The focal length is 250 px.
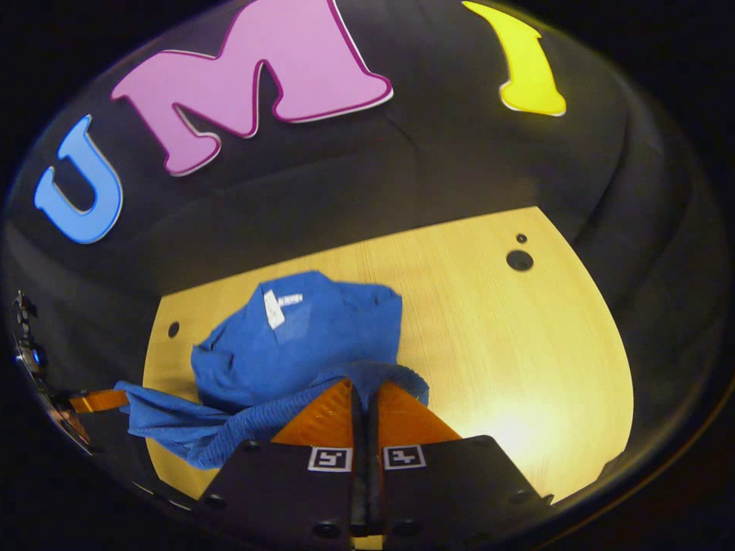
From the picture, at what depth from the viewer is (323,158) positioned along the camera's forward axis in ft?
1.072

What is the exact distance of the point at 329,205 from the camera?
42.2 centimetres

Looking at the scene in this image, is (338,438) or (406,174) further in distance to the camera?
(406,174)

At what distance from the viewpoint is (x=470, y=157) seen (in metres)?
0.351

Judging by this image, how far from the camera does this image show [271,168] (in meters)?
0.325

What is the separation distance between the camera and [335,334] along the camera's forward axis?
1.313ft

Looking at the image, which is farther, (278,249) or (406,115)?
(278,249)

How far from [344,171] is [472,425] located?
0.472m

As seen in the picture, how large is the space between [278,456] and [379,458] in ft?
0.112

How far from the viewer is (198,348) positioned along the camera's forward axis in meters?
0.430

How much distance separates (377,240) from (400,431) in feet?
1.574

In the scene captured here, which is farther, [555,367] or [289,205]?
[289,205]

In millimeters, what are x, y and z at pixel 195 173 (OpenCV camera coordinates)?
(-273, -189, 290)

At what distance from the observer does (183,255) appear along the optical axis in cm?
46.0

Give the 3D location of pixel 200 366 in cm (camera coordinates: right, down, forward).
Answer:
(-34.2, 21.2, 38.7)

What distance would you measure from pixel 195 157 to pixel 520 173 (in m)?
0.579

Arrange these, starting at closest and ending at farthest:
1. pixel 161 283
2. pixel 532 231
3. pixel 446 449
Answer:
pixel 446 449, pixel 532 231, pixel 161 283

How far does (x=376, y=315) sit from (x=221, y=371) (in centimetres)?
33.2

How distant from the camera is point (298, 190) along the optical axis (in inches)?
14.84

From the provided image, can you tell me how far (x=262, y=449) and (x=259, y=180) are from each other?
0.396 m

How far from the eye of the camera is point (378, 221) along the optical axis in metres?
0.484

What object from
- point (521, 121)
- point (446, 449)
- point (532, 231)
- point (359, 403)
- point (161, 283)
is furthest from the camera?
point (161, 283)

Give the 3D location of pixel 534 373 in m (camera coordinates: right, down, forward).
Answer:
(0.255, 0.165, 0.282)
